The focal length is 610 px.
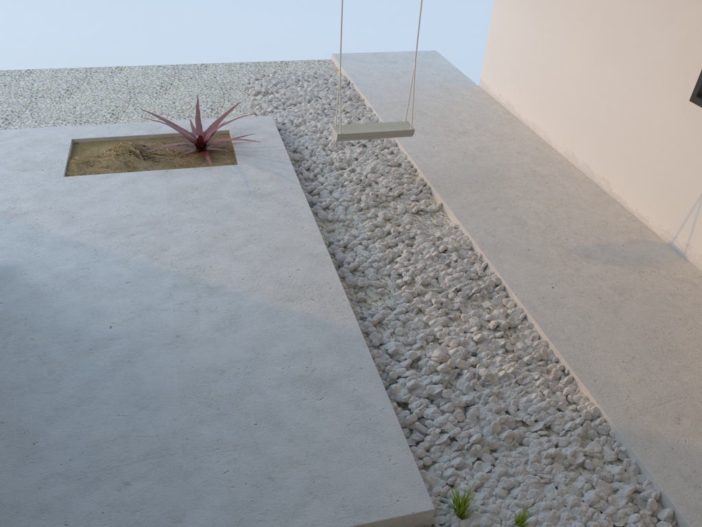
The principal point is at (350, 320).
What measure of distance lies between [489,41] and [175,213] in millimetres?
3229

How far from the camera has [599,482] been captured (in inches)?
84.3

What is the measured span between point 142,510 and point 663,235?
305cm

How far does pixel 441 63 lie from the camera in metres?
5.76

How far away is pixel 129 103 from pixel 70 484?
12.2 feet

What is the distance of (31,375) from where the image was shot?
2.32 metres

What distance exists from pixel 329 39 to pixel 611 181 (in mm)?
6140

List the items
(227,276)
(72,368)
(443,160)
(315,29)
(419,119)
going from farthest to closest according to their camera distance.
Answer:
(315,29), (419,119), (443,160), (227,276), (72,368)

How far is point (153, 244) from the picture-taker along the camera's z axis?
305 centimetres

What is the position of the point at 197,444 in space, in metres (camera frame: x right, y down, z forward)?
(-0.53, 0.43, 2.10)

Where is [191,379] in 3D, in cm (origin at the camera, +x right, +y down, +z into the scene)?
(-62, 23, 234)

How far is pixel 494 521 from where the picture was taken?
2008 millimetres

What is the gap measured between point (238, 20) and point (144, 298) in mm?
7984

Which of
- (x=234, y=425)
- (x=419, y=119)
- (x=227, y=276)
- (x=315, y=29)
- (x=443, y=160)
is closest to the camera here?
(x=234, y=425)

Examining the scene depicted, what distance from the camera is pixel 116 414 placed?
2.19 m

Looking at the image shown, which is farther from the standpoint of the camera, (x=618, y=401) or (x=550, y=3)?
(x=550, y=3)

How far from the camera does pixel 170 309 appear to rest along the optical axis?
8.72ft

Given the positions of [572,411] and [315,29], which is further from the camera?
[315,29]

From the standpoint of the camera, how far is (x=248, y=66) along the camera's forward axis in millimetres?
5611

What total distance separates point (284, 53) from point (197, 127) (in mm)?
4747

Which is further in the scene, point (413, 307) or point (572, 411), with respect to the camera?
point (413, 307)

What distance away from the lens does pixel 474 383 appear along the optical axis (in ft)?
8.06

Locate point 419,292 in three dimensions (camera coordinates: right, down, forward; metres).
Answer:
(0.34, -0.14, 3.00)
